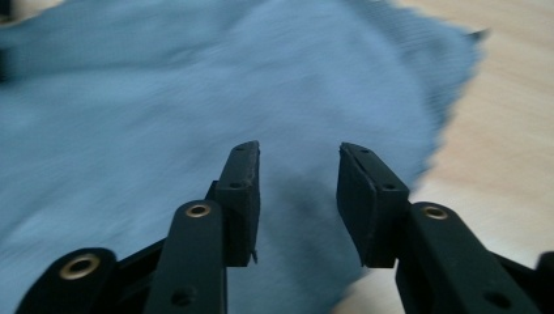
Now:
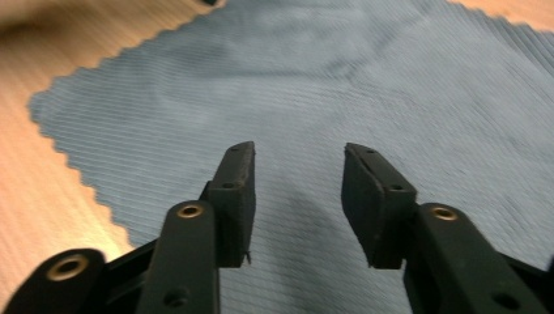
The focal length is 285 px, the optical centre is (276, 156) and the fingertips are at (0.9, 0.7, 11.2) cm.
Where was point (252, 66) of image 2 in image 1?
[91, 59]
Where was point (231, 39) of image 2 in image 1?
[70, 35]
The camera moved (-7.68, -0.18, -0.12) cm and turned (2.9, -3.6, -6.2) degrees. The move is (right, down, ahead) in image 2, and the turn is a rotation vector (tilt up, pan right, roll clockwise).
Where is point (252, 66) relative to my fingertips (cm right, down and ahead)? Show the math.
Same point in image 1: (91, 59)
Lens distortion: small
Corrected for the turn = (91, 59) rotated by (-2.9, 3.6, 6.2) degrees = (128, 61)
Shift in x = 128 − 252 = -124 px
Pixels from centre = 128 − 276 = -148 px
Depth = (focal length × move right − pixels from centre × move ahead) ÷ shift = (285 × (-7.68) − (-148) × (-0.12)) ÷ (-124) = (-2188.8 − 17.76) ÷ (-124) = -2206.56 ÷ (-124) = 17.8 cm
Right of the camera = (x − centre x) × depth ÷ focal length = (252 − 276) × 17.8 ÷ 285 = -1.5 cm
Down from the camera = (y − centre y) × depth ÷ focal length = (66 − 156) × 17.8 ÷ 285 = -5.6 cm
Offset = (right, down, depth) − fingertips = (-1.5, -5.6, 17.8) − (0.9, 0.7, 11.2) = (-2.4, -6.3, 6.6) cm
Would the fingertips close on that exact spot? no
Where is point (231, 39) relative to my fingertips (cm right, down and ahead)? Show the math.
Same point in image 1: (70, 35)
Lens distortion: small
Corrected for the turn = (70, 35) rotated by (-2.9, 3.6, 6.2) degrees = (112, 37)
Shift in x = 112 − 231 = -119 px
Pixels from centre = 112 − 276 = -164 px
Depth = (focal length × move right − pixels from centre × move ahead) ÷ shift = (285 × (-7.68) − (-164) × (-0.12)) ÷ (-119) = (-2188.8 − 19.68) ÷ (-119) = -2208.48 ÷ (-119) = 18.6 cm
Right of the camera = (x − centre x) × depth ÷ focal length = (231 − 276) × 18.6 ÷ 285 = -2.9 cm
Down from the camera = (y − centre y) × depth ÷ focal length = (39 − 156) × 18.6 ÷ 285 = -7.6 cm
Offset = (right, down, depth) − fingertips = (-2.9, -7.6, 18.6) − (0.9, 0.7, 11.2) = (-3.8, -8.3, 7.4) cm
Would the fingertips close on that exact spot? no
